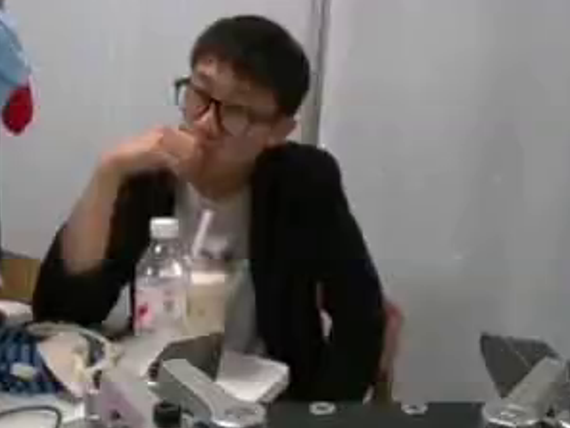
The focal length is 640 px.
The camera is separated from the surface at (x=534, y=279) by 5.7 ft.
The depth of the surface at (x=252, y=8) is 6.6 ft.
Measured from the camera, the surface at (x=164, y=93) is 7.0 ft away.
